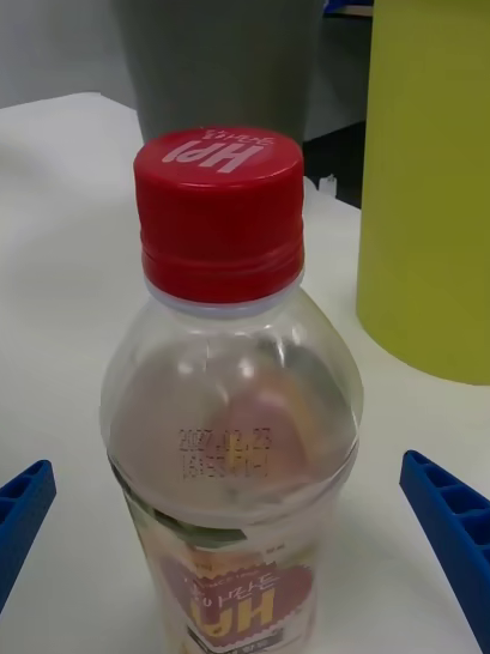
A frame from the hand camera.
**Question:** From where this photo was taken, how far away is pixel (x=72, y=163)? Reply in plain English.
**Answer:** It's roughly 66.7cm from the lens.

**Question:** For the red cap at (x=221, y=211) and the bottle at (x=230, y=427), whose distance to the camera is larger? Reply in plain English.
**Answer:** I'd go with the bottle.

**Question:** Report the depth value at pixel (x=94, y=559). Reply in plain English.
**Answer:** 23.7cm.

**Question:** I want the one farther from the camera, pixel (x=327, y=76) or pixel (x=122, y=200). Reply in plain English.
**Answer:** Pixel (x=327, y=76) is the more distant one.

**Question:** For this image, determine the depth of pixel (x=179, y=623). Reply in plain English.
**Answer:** Somewhere near 16.4cm.

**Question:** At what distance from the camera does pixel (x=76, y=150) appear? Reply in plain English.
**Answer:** Estimated at 70.6cm.

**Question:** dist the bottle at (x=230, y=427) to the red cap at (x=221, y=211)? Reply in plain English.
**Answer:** Somewhere around 4.5cm.

